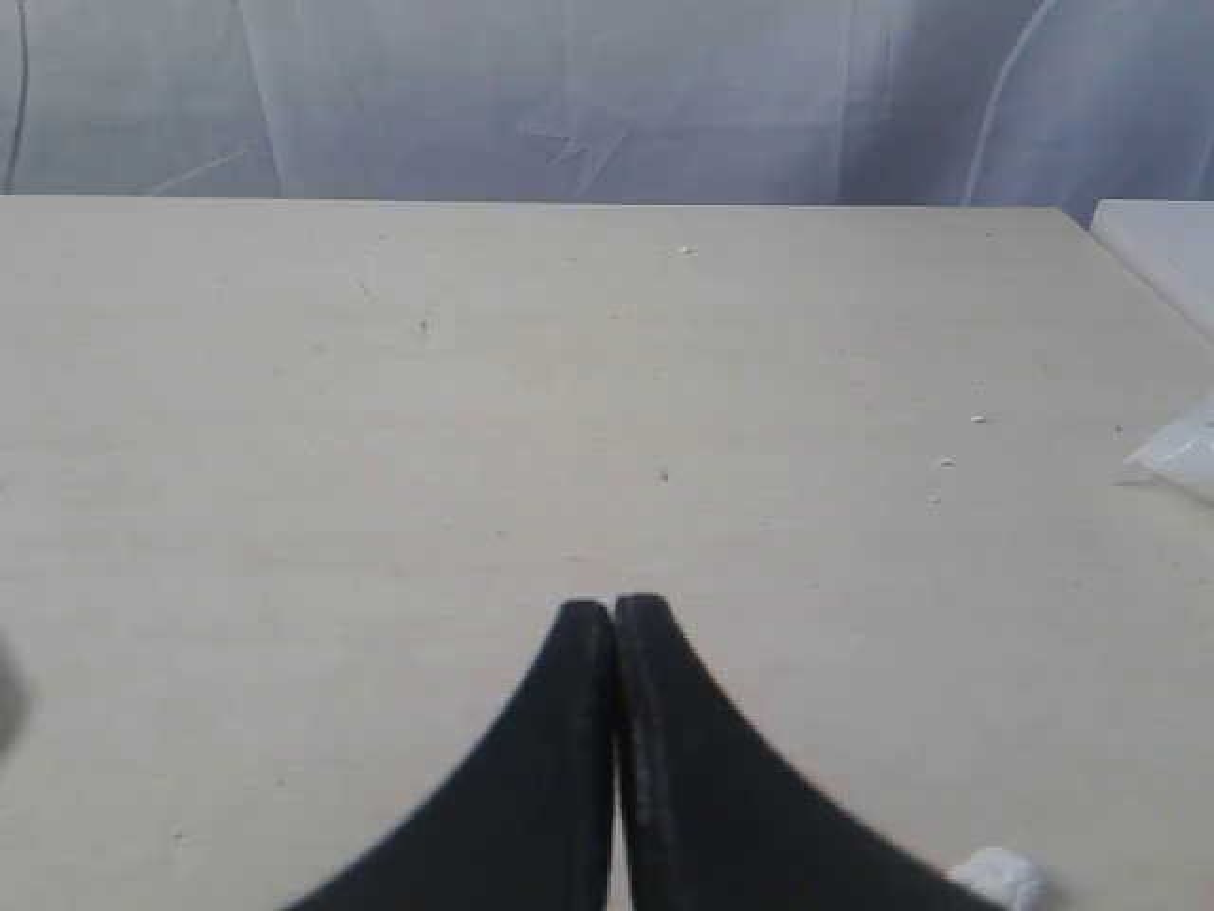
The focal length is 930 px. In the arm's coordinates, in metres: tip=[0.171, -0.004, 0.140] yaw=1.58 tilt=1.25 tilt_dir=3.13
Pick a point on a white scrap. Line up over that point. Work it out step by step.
White scrap: at (996, 873)
Going straight down, the gripper lands: below the image
Gap right in the image ~ 0.117 m
Gap up in the image ~ 0.050 m
Image right, in the arm's axes = (cos(yaw), sin(yaw)) = (cos(1.58), sin(1.58)) = (-0.009, 1.000)
Image up, in the arm's axes = (-sin(yaw), cos(yaw)) = (-1.000, -0.009)
Move = gap right * image right + gap up * image up = 0.117 * (-0.009, 1.000) + 0.050 * (-1.000, -0.009) = (-0.051, 0.117) m
Target = tip + move = (0.171, -0.004) + (-0.051, 0.117) = (0.120, 0.113) m
Distance to move = sqrt((-0.051)**2 + 0.117**2) = 0.128 m
Lined up to begin with (within 0.02 m)? 0.128 >= 0.02, so no
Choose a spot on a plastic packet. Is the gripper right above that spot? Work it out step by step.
Plastic packet: at (1178, 456)
Going straight down, the gripper lands: below the image
Gap right in the image ~ 0.256 m
Gap up in the image ~ 0.229 m
Image right, in the arm's axes = (cos(yaw), sin(yaw)) = (cos(1.58), sin(1.58)) = (-0.009, 1.000)
Image up, in the arm's axes = (-sin(yaw), cos(yaw)) = (-1.000, -0.009)
Move = gap right * image right + gap up * image up = 0.256 * (-0.009, 1.000) + 0.229 * (-1.000, -0.009) = (-0.231, 0.254) m
Target = tip + move = (0.171, -0.004) + (-0.231, 0.254) = (-0.060, 0.250) m
Distance to move = sqrt((-0.231)**2 + 0.254**2) = 0.343 m
Lined up (within 0.02 m)? 0.343 >= 0.02, so no
